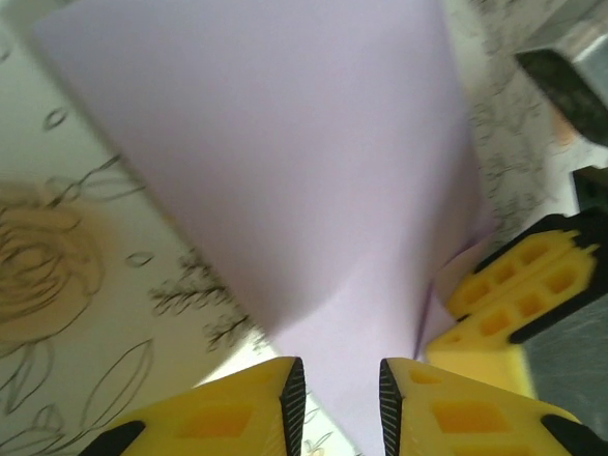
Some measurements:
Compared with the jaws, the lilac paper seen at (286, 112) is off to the left.
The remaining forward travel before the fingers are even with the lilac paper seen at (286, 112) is 0.032 meters.
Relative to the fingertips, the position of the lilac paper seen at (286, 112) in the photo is higher.
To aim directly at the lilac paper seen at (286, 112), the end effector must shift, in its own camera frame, up.
